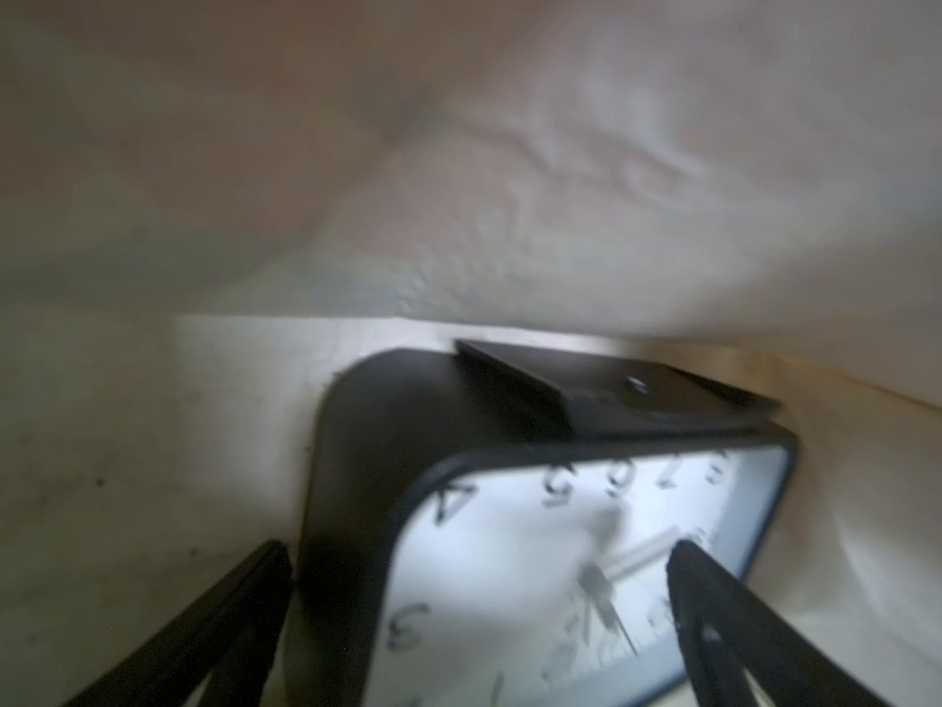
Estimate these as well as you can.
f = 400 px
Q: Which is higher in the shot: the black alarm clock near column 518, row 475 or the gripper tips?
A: the black alarm clock near column 518, row 475
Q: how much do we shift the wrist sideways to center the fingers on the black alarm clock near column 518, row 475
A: right by 0.7 centimeters
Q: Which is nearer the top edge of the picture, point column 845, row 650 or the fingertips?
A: the fingertips
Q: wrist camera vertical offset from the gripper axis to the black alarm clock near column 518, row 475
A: up by 2.4 centimeters
